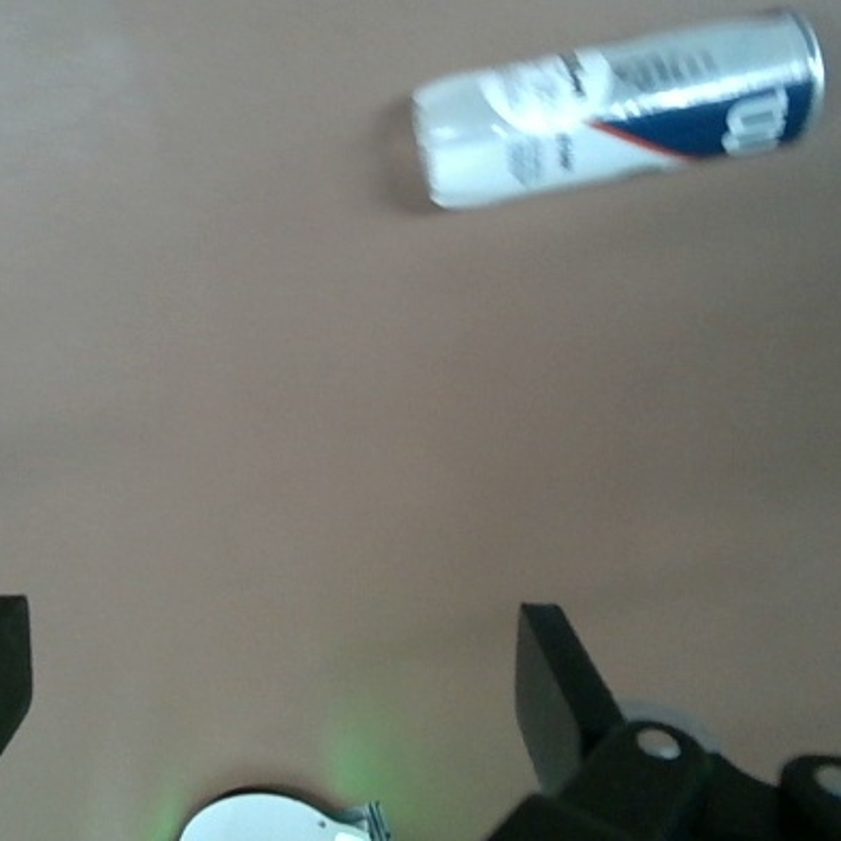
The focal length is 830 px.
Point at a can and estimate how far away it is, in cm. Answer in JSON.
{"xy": [664, 103], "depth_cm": 44.1}
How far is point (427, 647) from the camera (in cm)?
64.1
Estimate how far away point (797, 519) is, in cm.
59.8
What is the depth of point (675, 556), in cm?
61.0
